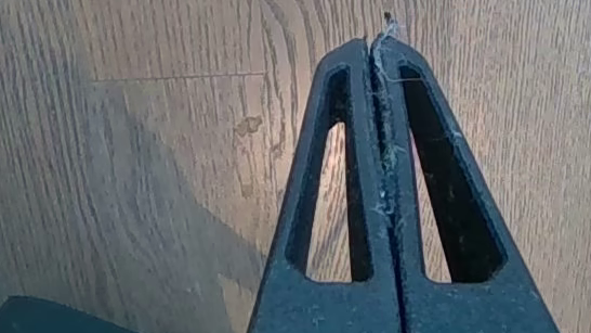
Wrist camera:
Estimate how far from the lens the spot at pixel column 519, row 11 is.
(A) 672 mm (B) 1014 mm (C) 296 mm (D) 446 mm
D
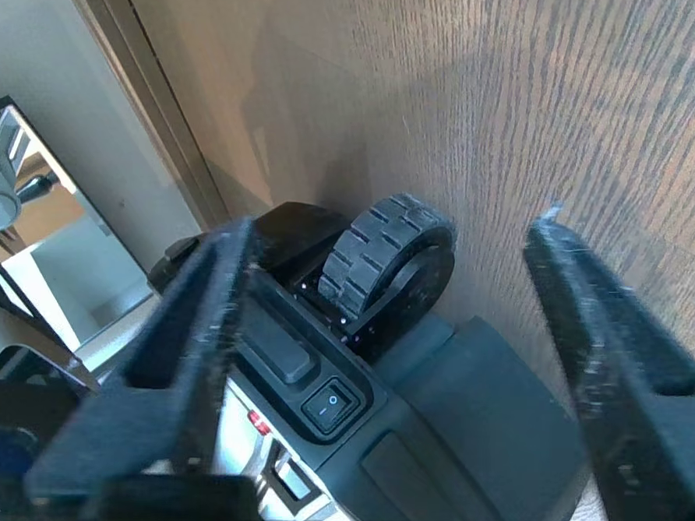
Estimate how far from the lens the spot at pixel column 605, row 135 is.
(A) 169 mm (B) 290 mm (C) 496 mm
B
